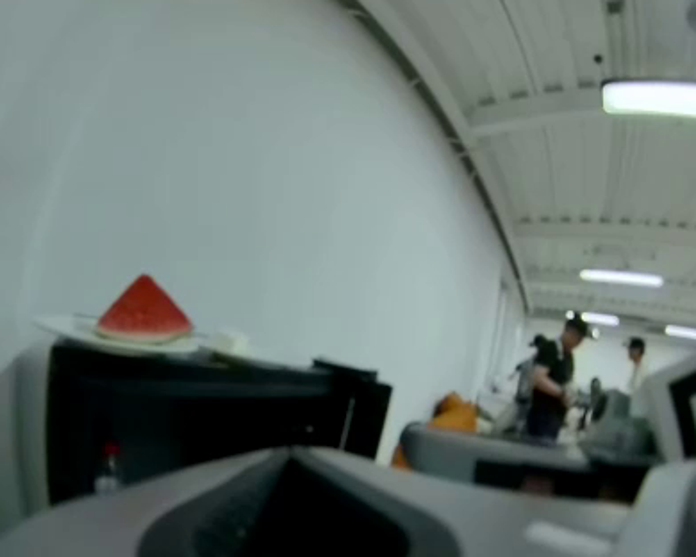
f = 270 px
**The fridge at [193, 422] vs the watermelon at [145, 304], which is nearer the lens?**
watermelon

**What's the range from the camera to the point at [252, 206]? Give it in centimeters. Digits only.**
70.1

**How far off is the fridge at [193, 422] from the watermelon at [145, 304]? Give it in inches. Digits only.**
15.9

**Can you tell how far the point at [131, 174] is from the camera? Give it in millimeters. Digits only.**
453

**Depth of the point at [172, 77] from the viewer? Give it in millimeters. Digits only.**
513

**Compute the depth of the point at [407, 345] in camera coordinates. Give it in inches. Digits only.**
55.5

